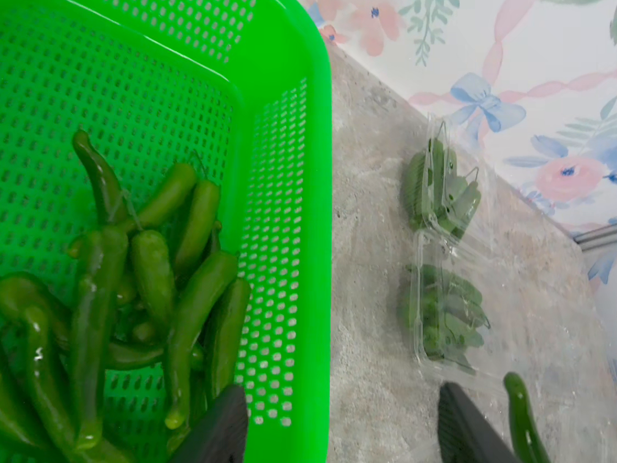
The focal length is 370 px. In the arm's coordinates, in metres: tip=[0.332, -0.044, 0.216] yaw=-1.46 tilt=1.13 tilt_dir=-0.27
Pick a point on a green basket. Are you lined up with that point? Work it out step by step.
Green basket: at (34, 7)
Where the gripper would land if it went straight down: (173, 407)
Error right in the picture ~ -0.137 m
Error up in the picture ~ 0.240 m
Picture right, in the arm's axes = (cos(yaw), sin(yaw)) = (cos(-1.46), sin(-1.46)) = (0.111, -0.994)
Picture up, in the arm's axes = (-sin(yaw), cos(yaw)) = (0.994, 0.111)
Move = error right * picture right + error up * picture up = -0.137 * (0.111, -0.994) + 0.240 * (0.994, 0.111) = (0.223, 0.163) m
Target = tip + move = (0.332, -0.044) + (0.223, 0.163) = (0.555, 0.119) m
Distance to move = sqrt(0.223**2 + 0.163**2) = 0.276 m
Lined up (within 0.02 m)? 0.276 >= 0.02, so no
